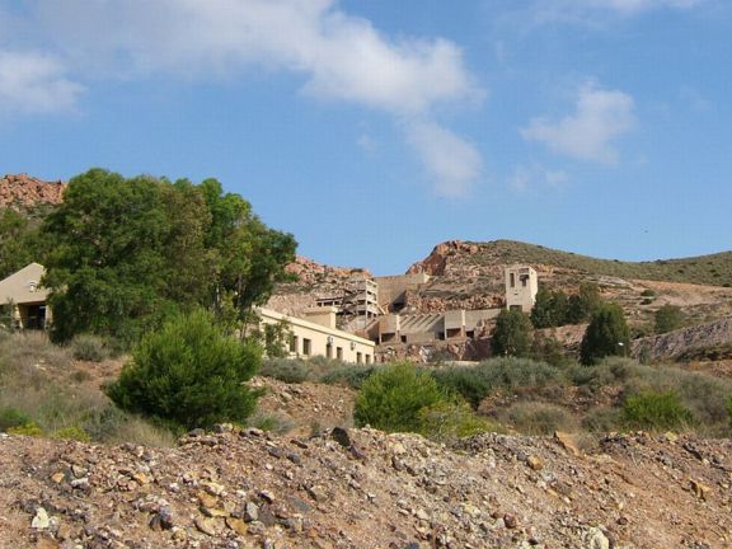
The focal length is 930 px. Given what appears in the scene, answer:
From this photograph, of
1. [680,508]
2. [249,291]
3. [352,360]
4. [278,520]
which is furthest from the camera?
[352,360]

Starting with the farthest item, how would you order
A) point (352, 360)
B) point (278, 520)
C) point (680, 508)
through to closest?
point (352, 360) → point (680, 508) → point (278, 520)

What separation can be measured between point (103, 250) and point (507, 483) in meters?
25.0

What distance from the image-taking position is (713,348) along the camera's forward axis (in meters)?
52.7

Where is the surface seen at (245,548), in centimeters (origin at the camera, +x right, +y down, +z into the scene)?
(-101, 230, 785)

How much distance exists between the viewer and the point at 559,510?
11.3m

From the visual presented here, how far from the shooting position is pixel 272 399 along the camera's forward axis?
29051 mm

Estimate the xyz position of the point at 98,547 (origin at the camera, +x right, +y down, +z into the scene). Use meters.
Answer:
(-2.06, 2.10, 7.23)

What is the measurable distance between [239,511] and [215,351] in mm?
9192

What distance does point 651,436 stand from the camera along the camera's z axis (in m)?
15.7

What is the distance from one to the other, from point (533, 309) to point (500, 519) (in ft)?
229

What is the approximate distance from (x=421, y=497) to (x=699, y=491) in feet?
17.7

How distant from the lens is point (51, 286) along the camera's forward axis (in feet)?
109

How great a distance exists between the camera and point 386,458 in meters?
11.2

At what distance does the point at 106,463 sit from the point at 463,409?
520 inches

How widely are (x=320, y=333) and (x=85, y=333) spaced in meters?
19.2

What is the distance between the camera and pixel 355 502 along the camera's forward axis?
949 centimetres

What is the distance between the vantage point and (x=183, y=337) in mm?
17590

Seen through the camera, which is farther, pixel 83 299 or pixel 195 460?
pixel 83 299

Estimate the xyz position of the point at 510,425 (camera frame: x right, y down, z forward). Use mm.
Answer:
(4233, 4420, 27309)

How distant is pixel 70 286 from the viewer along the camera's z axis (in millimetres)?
32296

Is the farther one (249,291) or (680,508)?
(249,291)

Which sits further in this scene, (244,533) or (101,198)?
(101,198)
